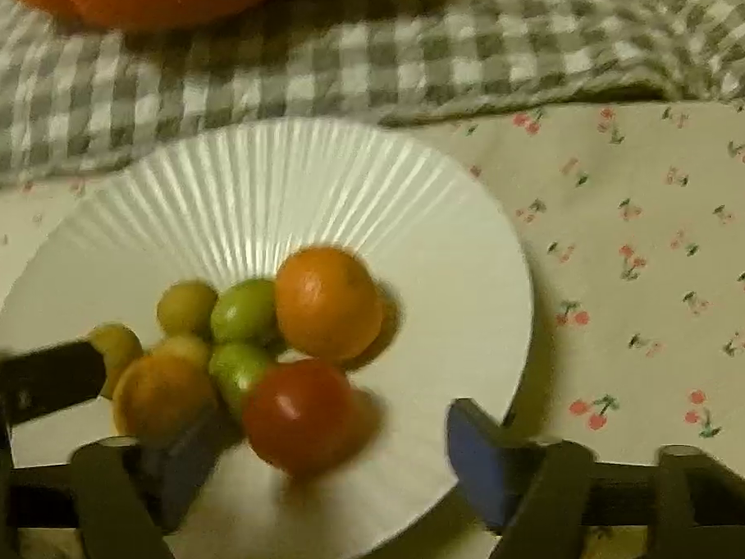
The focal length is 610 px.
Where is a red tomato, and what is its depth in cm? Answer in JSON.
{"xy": [301, 415], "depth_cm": 18.4}
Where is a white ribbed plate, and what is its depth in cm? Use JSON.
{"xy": [299, 184], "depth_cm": 28.2}
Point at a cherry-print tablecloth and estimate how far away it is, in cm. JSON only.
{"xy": [742, 290], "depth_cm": 22.6}
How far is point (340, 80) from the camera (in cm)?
33.1
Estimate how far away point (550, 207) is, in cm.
28.2
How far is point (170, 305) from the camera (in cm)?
24.6
